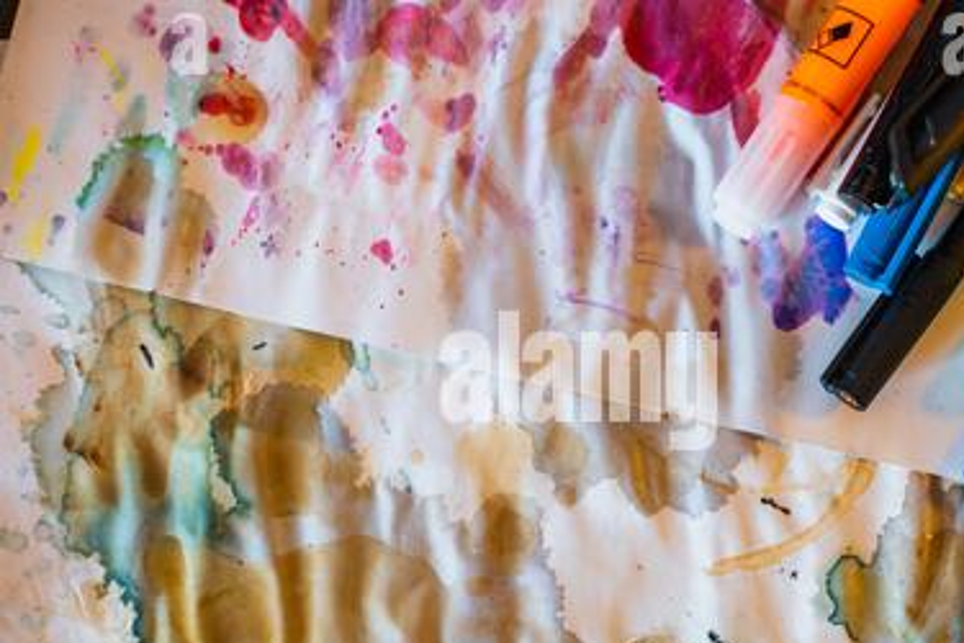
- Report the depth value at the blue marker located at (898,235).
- 457 mm
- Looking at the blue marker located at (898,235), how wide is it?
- 12 mm
